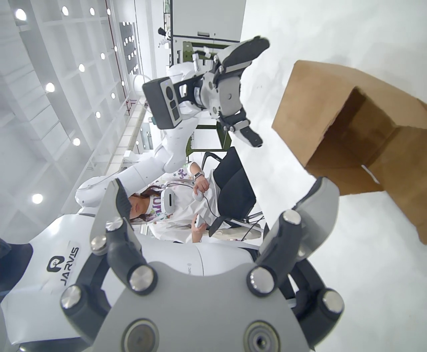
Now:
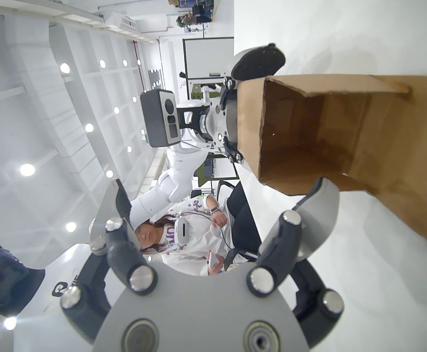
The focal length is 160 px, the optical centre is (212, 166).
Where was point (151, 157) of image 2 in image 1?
[124, 125]
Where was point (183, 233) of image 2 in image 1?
[170, 203]
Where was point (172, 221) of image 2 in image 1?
[158, 192]
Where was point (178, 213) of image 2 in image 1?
[164, 184]
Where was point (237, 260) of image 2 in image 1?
[221, 227]
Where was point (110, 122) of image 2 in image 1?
[74, 81]
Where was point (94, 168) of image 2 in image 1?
[58, 135]
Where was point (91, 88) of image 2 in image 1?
[51, 39]
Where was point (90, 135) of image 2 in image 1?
[51, 96]
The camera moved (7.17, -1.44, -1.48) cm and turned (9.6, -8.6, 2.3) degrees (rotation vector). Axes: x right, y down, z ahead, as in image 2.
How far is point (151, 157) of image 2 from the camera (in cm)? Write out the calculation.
Match in image 1: (124, 125)
Lens distortion: small
Without the rotation = (124, 125) rotated by (-9.6, 8.6, -2.3) degrees = (154, 157)
Parallax in x = 154 - 151 = 3 px, too small to triangulate
Estimated depth: about 658.5 cm
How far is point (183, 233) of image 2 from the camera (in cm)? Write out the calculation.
Match in image 1: (170, 203)
Lens distortion: small
Without the rotation = (170, 203) rotated by (-9.6, 8.6, -2.3) degrees = (195, 232)
Parallax in x = 195 - 183 = 12 px
Pixels from centre = 195 - 212 = -17 px
Depth = (focal length * move right - pixels from centre * move ahead) / parallax = (160 * 7.17 - (-17) * (-1.48)) / 12 = (1147.2 - 25.16) / 12 = 1122.04 / 12 = 93.5 cm
